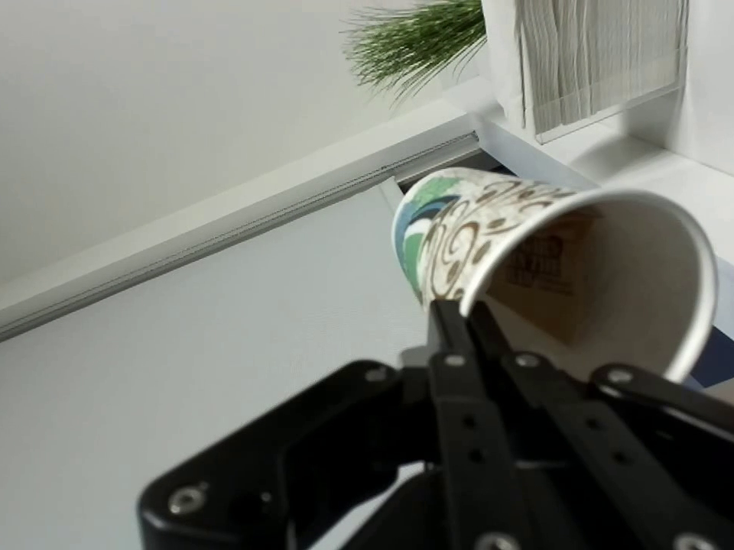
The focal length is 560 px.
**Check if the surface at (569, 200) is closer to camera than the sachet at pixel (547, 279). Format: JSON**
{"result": true}

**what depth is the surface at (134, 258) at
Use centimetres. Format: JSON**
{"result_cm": 121.1}

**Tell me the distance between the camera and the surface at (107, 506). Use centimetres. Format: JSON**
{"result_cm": 67.9}

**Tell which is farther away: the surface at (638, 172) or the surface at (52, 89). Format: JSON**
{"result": "surface at (52, 89)"}

